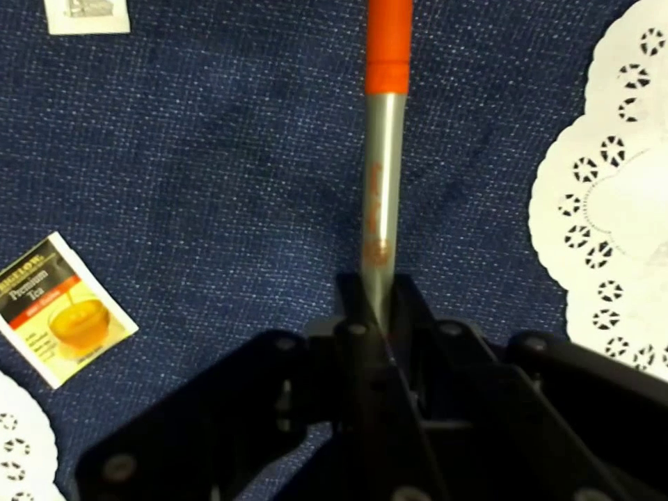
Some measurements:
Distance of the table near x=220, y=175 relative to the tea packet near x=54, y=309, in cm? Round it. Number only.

11

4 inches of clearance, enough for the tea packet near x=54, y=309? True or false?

true

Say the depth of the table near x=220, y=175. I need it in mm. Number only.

239

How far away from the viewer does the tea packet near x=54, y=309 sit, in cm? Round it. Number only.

25

